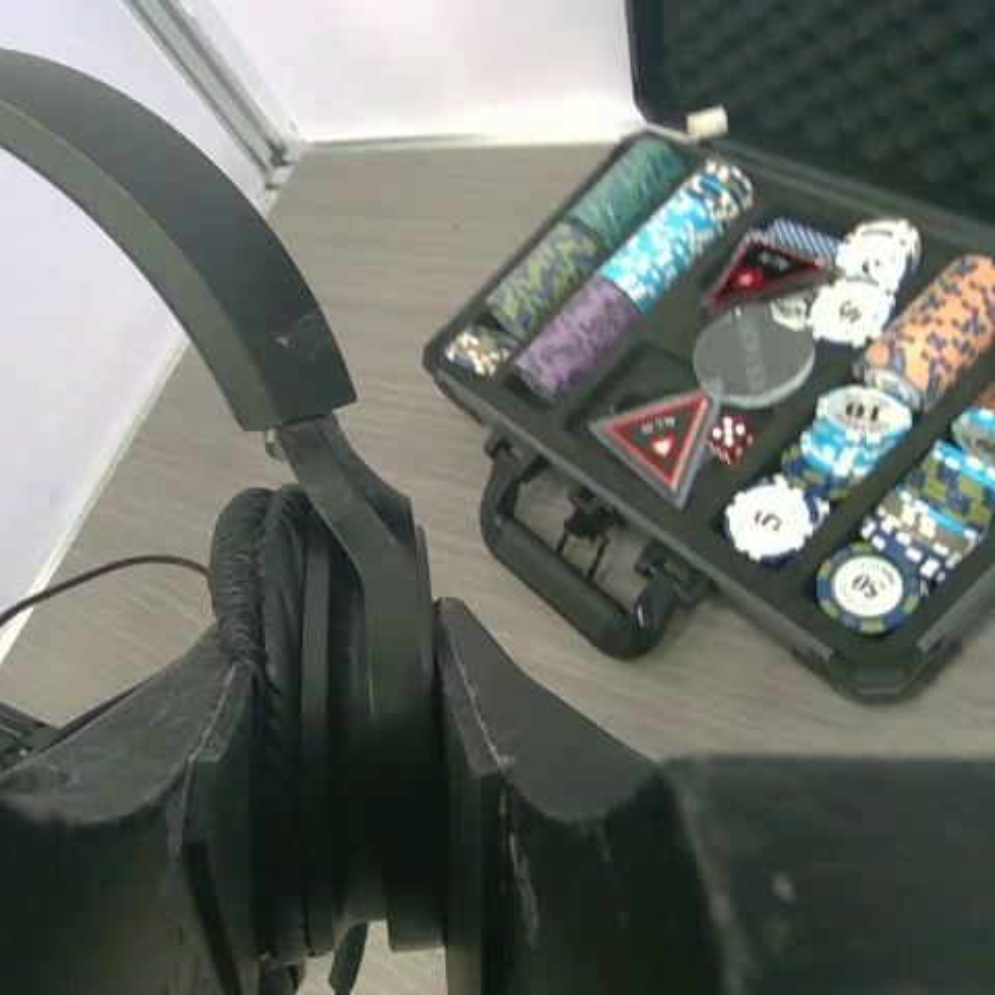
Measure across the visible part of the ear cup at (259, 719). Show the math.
Physical size ≈ 6.0 cm
Opposite edges: (259, 927), (261, 490)
Size in the image = √((261 - 259)² + (927 - 490)²) = 437 px
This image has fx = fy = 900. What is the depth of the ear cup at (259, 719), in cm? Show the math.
Depth = focal length × physical size / size in the image = 900 × 6.0 / 437 = 12.4 cm
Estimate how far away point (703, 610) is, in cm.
46.3
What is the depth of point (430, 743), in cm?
11.1
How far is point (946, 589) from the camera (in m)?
0.368
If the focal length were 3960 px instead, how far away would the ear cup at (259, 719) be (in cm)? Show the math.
Depth = focal length × physical size / size in the image = 3960 × 6.0 / 437 = 54.4 cm
